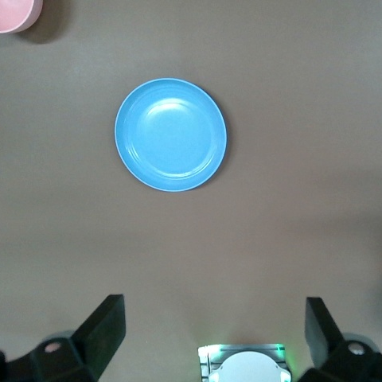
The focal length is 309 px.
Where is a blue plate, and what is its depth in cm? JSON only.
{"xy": [171, 134], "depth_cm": 56.1}
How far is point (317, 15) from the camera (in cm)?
50.8
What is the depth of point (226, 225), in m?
0.614
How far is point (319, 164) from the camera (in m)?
0.576
